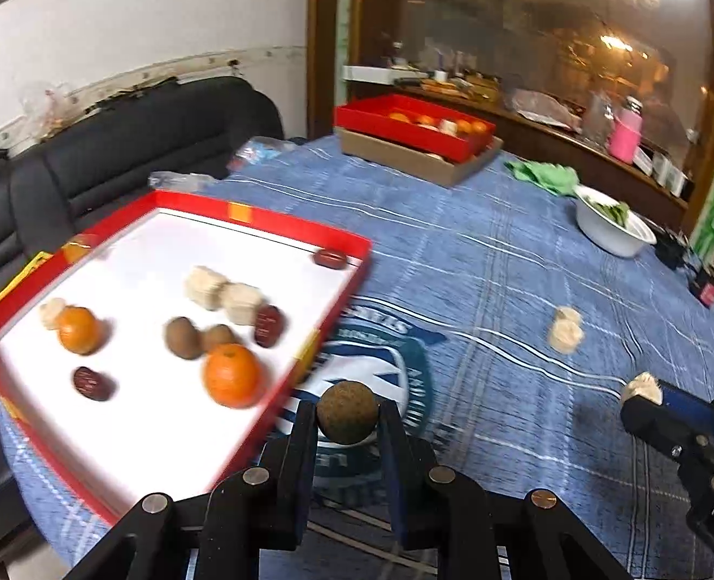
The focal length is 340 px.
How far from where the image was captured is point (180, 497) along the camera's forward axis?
0.122 metres

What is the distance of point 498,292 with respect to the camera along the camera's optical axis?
0.279 metres

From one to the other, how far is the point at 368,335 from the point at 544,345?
5.57 inches

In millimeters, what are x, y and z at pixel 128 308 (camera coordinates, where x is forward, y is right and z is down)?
(212, -174, 10)

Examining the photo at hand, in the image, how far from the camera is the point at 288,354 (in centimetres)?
20.3

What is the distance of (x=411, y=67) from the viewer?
1050 millimetres

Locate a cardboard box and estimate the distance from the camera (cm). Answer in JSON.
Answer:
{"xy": [414, 132], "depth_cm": 46.8}

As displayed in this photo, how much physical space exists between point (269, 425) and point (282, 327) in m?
0.075

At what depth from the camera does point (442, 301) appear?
0.264 meters

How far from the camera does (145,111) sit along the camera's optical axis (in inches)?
33.61

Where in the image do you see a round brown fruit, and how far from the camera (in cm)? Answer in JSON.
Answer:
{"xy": [348, 413], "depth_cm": 10.6}

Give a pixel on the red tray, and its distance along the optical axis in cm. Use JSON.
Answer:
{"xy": [240, 219], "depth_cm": 30.8}

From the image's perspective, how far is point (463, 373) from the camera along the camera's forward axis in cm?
20.9

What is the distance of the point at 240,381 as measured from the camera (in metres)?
0.155

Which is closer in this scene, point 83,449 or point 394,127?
point 83,449

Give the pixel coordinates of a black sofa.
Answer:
[67, 170]

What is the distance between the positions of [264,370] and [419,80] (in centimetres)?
110.3

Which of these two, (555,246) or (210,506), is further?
(555,246)

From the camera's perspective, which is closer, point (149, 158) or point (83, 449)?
point (83, 449)

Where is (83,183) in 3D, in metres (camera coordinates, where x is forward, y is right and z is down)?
(0.736, -0.827, -0.361)

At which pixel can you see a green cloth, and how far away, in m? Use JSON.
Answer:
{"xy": [545, 175], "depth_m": 0.530}

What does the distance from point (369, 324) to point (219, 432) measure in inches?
5.02
